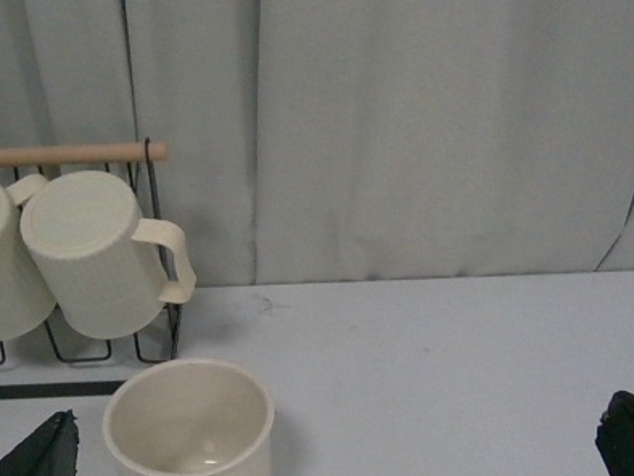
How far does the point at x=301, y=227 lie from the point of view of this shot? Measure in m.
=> ~0.584 meters
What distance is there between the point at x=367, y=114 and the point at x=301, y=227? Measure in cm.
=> ~11.9 centimeters
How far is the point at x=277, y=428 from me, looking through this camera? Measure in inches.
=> ~17.9 inches
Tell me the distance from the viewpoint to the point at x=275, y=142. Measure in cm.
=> ~52.9 centimeters
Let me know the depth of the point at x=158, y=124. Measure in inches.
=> ~19.9 inches
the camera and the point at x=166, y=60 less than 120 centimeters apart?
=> yes
